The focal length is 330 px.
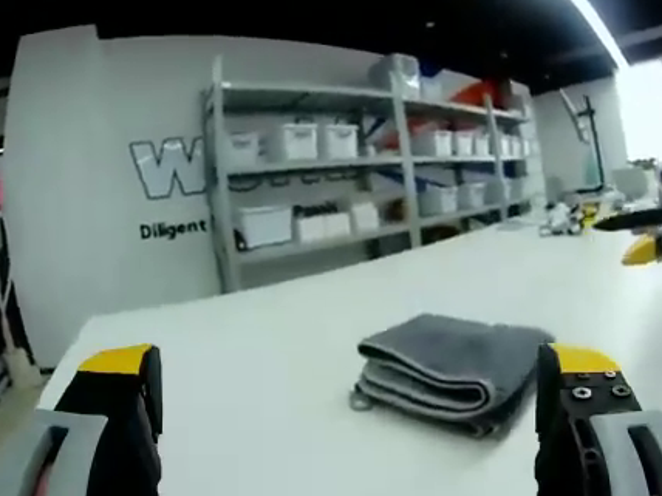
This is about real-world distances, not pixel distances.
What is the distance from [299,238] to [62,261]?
6.126 feet

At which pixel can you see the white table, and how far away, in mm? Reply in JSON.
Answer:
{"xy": [291, 485], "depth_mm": 222}

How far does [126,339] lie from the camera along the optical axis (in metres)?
0.574

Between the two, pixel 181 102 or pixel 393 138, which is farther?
pixel 393 138

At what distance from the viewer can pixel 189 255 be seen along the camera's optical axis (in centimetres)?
238.1

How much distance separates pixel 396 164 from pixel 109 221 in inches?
108.61

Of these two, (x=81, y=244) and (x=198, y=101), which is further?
(x=198, y=101)

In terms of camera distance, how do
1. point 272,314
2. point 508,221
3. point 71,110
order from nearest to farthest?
point 272,314, point 508,221, point 71,110

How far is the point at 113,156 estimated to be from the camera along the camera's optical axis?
2.000 metres

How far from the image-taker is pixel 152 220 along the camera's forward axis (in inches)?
87.10

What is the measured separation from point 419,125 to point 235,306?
3.401 meters

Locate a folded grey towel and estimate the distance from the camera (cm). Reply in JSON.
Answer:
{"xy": [450, 370], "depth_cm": 28.6}

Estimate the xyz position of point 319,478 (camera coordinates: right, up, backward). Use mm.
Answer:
(-12, -198, -230)

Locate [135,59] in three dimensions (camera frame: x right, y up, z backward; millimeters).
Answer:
(-1617, 1453, -1979)

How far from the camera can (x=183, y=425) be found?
12.09 inches

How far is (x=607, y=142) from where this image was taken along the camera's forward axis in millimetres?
3993

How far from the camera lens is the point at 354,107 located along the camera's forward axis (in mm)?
2790

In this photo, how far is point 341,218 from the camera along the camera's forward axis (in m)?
2.649

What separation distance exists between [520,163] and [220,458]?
537.0 cm
